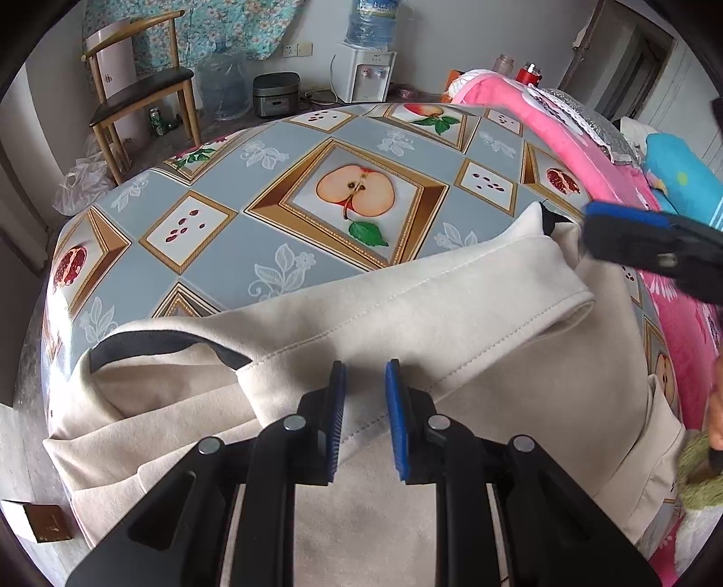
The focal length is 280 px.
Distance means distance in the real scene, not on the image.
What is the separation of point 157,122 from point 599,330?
174.3 cm

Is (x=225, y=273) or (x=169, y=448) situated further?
(x=225, y=273)

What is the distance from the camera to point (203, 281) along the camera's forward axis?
16.4 cm

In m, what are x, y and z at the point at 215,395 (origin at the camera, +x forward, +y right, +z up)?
(0.118, -0.072, -0.045)

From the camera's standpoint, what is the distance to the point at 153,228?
0.581ft

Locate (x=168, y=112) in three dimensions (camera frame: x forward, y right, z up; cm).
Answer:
(94.2, -103.3, 102.8)

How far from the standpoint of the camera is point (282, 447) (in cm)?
6.6

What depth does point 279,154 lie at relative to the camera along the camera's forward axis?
231 mm

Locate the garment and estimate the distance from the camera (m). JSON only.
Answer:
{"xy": [452, 342], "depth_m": 0.132}

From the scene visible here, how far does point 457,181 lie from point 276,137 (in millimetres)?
191

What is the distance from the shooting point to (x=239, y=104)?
1.03m

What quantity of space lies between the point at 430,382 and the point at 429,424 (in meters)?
0.05

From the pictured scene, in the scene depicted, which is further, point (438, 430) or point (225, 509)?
point (438, 430)

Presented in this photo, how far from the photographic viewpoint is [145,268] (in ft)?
0.53

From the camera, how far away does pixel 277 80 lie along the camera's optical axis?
96.7cm

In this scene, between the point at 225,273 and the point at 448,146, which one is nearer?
the point at 225,273

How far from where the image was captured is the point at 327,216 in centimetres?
20.1

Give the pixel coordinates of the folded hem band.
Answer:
(519,289)
